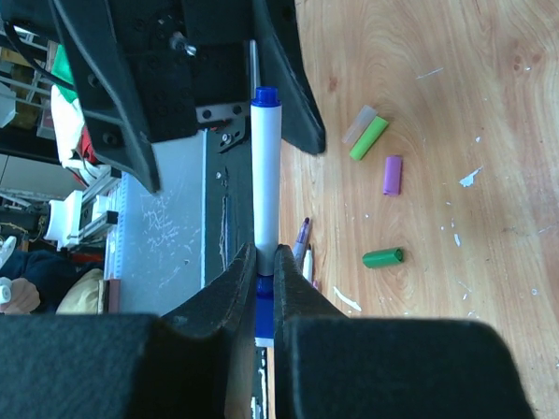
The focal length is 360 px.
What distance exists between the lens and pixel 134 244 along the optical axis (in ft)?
2.331

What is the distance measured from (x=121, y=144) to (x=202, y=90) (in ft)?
0.192

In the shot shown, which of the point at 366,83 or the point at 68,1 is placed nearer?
the point at 68,1

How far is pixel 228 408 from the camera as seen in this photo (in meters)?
0.068

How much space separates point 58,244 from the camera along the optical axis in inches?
41.07

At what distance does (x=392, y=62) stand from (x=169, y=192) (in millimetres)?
431

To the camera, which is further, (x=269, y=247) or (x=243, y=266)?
(x=269, y=247)

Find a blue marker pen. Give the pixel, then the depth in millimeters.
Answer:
[265, 181], 125 millimeters

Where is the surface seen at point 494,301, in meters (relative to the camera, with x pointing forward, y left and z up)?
(0.225, -0.135, -0.058)

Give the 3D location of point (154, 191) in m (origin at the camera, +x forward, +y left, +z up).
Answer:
(0.146, 0.050, 0.007)

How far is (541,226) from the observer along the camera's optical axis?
212mm

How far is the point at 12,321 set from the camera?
34 mm

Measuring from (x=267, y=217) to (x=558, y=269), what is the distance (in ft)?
0.594

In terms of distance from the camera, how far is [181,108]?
212mm

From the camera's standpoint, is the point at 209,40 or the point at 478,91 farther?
the point at 478,91

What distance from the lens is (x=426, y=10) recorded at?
29.4 cm

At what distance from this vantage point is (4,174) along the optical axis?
2.639 meters

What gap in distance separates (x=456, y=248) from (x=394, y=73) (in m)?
0.158
